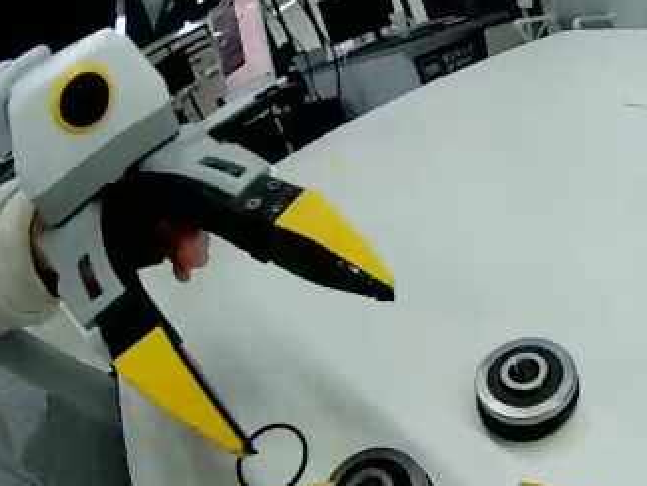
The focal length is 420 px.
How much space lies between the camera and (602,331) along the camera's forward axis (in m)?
0.160

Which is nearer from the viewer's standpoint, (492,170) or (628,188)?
(628,188)

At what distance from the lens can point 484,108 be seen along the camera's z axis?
20.04 inches

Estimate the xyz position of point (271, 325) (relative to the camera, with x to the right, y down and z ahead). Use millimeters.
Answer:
(-37, 57, 292)

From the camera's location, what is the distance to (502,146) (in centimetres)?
37.9

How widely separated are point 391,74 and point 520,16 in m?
0.872

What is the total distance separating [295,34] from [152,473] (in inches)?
205.51

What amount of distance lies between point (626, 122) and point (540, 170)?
0.131 meters

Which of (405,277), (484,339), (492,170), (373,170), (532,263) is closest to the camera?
(484,339)

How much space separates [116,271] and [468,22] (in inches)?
92.93

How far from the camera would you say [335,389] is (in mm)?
212

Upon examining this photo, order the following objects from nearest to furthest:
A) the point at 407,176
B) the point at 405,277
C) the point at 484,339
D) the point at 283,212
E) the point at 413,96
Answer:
the point at 283,212 → the point at 484,339 → the point at 405,277 → the point at 407,176 → the point at 413,96

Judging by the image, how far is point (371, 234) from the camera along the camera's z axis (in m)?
0.339

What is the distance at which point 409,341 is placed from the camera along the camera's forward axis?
0.712 feet

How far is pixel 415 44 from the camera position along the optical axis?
1.970 m

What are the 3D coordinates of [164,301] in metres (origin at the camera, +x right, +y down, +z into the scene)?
(-0.172, 0.057, 0.426)

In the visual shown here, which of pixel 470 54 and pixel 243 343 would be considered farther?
pixel 470 54

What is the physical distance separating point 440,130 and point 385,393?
0.384 m

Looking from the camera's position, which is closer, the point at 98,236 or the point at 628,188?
the point at 98,236

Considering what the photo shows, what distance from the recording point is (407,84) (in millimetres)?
2116

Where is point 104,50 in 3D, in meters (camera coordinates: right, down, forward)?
(-0.092, -0.078, 0.141)

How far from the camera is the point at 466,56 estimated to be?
2.088 meters

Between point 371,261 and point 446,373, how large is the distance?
8.6 cm
